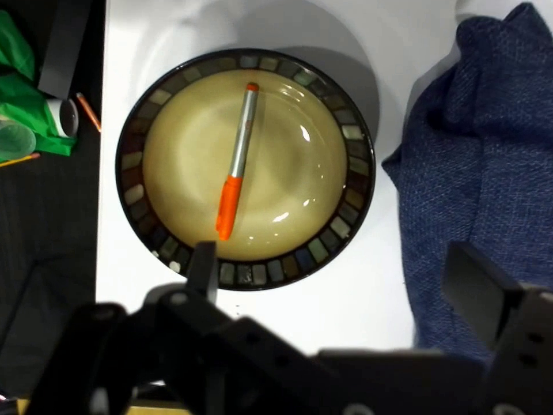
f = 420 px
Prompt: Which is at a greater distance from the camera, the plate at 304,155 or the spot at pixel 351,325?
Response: the spot at pixel 351,325

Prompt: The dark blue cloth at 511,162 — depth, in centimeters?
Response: around 35.4 cm

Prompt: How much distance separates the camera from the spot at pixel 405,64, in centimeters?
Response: around 36.2 cm

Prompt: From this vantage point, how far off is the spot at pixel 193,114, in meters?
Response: around 0.344 m

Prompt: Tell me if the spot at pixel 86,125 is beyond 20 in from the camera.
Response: yep

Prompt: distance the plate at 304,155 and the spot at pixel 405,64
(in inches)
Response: around 4.4 in

